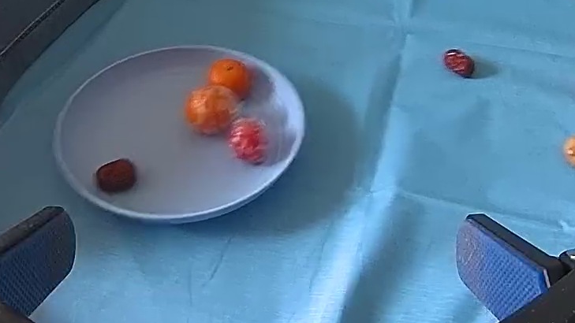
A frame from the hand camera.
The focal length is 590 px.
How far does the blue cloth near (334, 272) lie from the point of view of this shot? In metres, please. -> 0.380
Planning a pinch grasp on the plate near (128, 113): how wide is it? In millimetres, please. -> 203
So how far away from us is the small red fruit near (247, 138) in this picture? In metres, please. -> 0.449
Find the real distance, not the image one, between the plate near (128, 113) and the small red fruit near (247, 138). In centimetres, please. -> 11.8
